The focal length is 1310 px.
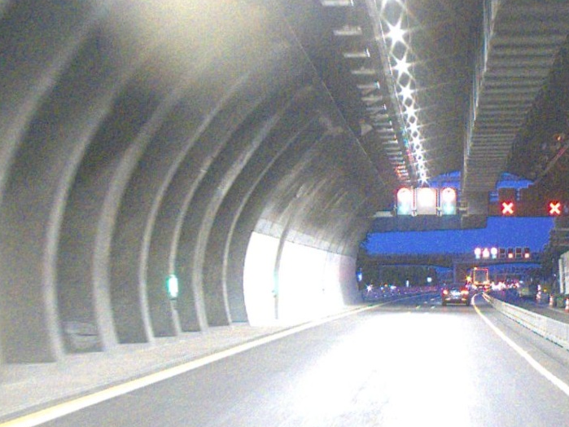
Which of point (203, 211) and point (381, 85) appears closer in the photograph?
point (203, 211)

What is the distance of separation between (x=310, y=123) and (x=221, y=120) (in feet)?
26.2

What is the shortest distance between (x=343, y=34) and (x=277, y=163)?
13954mm

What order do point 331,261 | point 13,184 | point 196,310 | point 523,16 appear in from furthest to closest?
point 331,261, point 196,310, point 523,16, point 13,184

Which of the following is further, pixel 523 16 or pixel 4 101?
pixel 523 16

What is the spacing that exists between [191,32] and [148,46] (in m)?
3.23

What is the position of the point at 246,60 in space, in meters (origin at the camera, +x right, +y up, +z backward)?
(-0.80, 3.13, -28.92)

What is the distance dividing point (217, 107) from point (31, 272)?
26.1 ft

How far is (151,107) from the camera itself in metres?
25.4

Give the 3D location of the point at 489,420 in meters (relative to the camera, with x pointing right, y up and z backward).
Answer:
(2.29, -2.21, -14.55)

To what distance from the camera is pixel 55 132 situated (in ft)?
73.0

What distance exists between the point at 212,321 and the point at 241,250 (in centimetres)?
461

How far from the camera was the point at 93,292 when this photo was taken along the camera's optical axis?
25.3 meters

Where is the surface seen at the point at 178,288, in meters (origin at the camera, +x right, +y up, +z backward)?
(-2.75, -1.89, -35.26)

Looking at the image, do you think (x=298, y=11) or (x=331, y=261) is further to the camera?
(x=331, y=261)

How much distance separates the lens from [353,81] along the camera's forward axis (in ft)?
124

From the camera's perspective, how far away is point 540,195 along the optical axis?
74439 millimetres

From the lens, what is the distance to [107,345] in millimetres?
25302

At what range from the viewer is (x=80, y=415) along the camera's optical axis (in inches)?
589

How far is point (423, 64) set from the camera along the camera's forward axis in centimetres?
3972

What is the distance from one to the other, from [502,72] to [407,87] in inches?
432

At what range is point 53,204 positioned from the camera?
72.8ft

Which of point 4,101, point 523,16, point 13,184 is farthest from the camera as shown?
point 523,16
